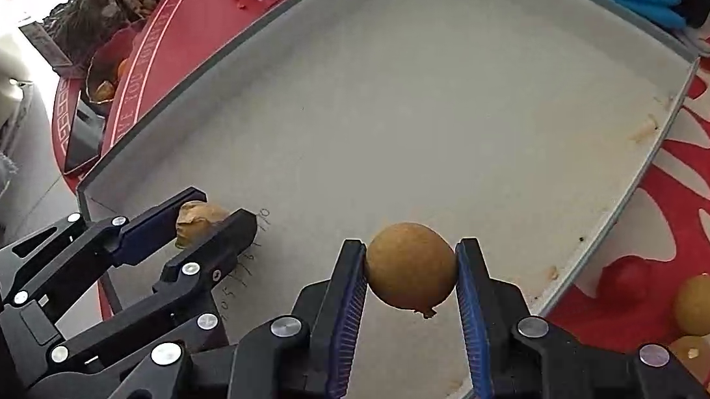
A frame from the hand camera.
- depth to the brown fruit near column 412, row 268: 4.1 in.
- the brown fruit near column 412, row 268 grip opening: 1.0 in.
